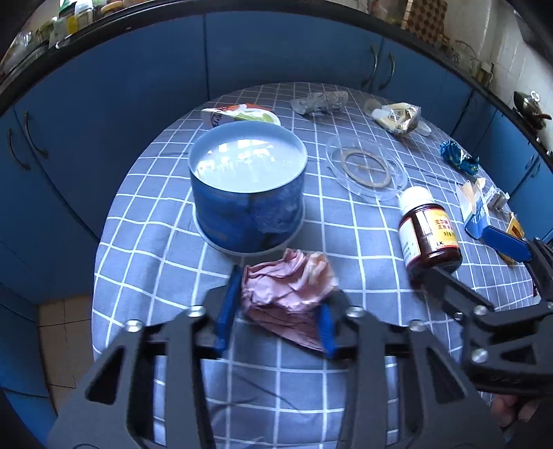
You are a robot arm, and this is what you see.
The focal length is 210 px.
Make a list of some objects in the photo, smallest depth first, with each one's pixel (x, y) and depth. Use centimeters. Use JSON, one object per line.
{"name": "blue round tin", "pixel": [247, 177], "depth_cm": 11.0}
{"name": "brown pill bottle", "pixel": [428, 237], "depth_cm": 11.7}
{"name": "red white snack package", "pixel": [211, 117], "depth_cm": 17.7}
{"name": "clear plastic lid", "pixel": [363, 166], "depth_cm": 20.0}
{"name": "crumpled clear plastic wrapper", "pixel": [402, 118], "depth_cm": 23.2}
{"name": "crumpled clear plastic wrapper", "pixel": [327, 102], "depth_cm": 24.0}

